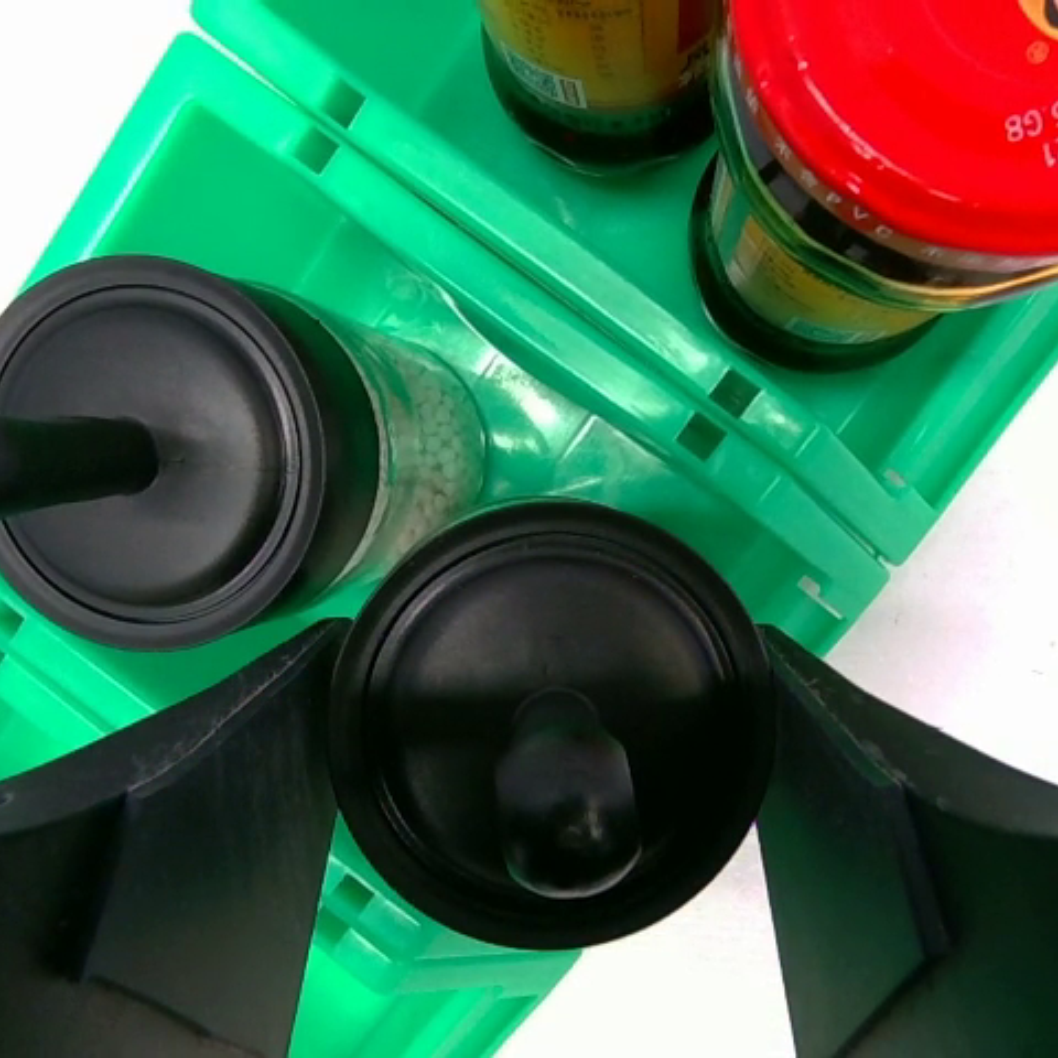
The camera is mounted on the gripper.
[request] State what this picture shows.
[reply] A dark gripper is positioned around a black-lidded container above green plastic bins that also hold other containers and jars.
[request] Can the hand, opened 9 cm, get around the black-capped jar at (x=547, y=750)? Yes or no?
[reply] Yes
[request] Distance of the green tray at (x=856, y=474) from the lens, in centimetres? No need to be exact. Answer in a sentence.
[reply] The green tray at (x=856, y=474) sits 16 cm from the camera.
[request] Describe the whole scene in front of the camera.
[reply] Green plastic bins sit on a white surface, holding several containers. Two containers have round black lids with a black stem on top, and one of them is between the dark gripper fingers. In another bin are glass jars with yellow labels, one of which has a bright red lid.
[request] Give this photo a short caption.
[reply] Gripper at a black-lidded container
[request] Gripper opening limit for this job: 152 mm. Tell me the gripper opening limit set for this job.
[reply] The gripper opening limit is 152 mm.
